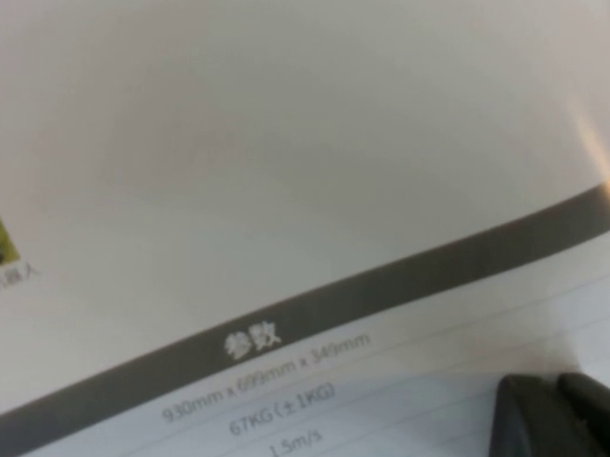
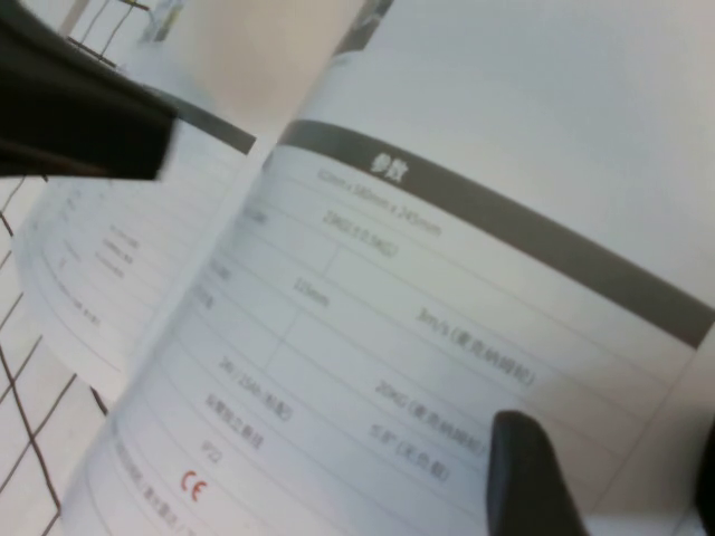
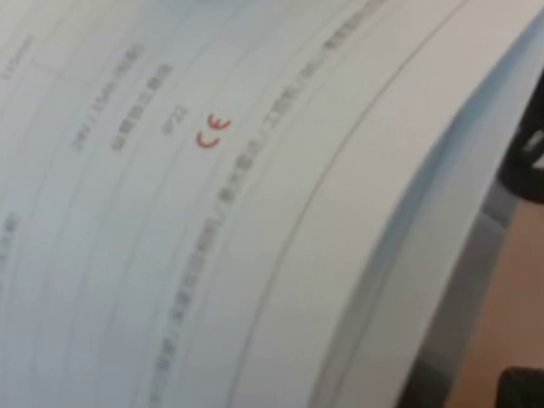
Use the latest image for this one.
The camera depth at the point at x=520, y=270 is 163mm.
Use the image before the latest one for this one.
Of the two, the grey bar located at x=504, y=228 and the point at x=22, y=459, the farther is the point at x=22, y=459.
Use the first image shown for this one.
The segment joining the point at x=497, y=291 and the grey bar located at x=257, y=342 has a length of 41mm.
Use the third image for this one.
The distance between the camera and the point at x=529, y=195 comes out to 166mm.
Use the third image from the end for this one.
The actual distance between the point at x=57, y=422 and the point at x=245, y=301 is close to 35mm.
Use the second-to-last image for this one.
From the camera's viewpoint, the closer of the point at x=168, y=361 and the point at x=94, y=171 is the point at x=168, y=361.
